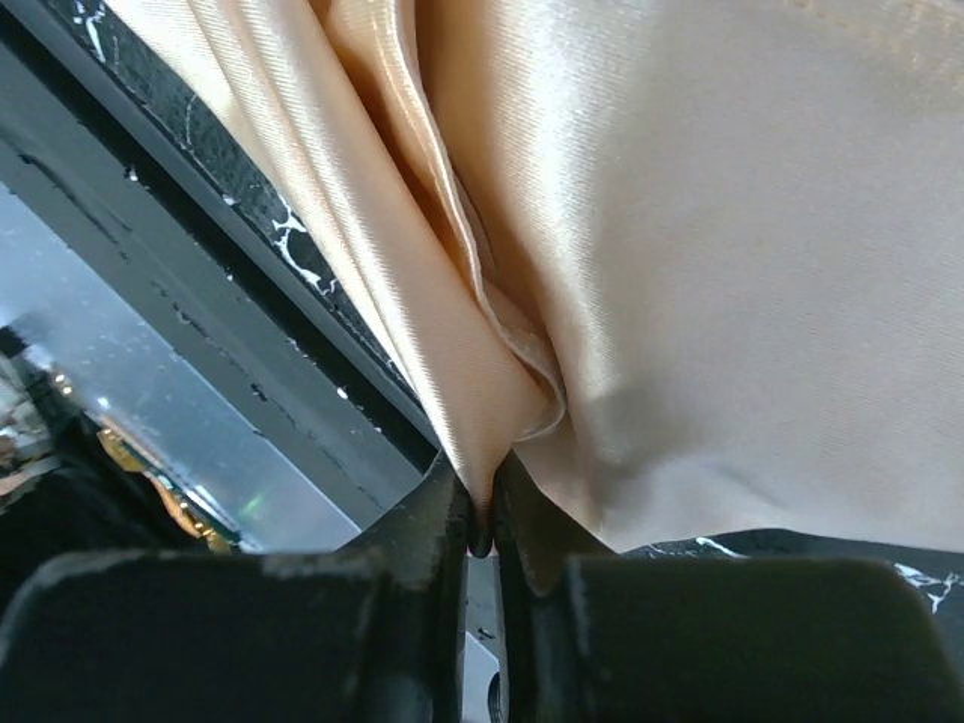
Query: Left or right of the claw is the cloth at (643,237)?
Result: right
